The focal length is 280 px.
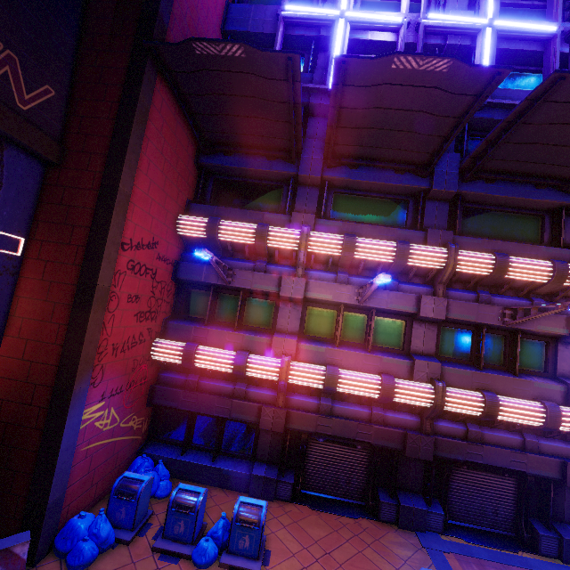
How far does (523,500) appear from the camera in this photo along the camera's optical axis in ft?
31.4

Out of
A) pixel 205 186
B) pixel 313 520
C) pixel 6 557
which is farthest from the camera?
pixel 205 186

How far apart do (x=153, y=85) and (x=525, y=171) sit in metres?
12.4

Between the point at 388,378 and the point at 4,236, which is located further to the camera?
the point at 388,378

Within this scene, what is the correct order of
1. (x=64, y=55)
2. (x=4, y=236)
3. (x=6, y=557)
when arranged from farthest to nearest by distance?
(x=64, y=55) > (x=4, y=236) > (x=6, y=557)

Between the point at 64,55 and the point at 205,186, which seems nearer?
the point at 64,55

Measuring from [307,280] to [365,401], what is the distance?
4.68 metres

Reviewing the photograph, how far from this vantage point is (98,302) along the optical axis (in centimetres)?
702

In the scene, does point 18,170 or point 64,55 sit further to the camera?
point 64,55

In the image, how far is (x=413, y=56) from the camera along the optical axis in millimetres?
6586

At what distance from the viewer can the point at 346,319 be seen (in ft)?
36.1

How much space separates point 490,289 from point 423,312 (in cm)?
287

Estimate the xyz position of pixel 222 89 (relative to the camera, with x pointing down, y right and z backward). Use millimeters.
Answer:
(-5889, -1892, -8586)

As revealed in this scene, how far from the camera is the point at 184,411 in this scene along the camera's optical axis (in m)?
10.9

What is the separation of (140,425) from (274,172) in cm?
1060

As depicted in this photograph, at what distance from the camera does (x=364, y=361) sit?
10.1 meters

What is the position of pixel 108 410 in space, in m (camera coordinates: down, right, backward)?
(3.62, -5.11, -8.24)

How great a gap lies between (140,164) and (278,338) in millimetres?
6965

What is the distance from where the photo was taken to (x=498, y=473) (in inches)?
388

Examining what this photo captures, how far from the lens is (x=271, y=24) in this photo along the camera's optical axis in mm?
11953

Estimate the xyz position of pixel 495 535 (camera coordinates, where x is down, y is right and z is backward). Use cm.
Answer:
(845, 710, -961)

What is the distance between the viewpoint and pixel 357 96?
26.5 feet

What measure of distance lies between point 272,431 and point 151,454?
14.4 ft
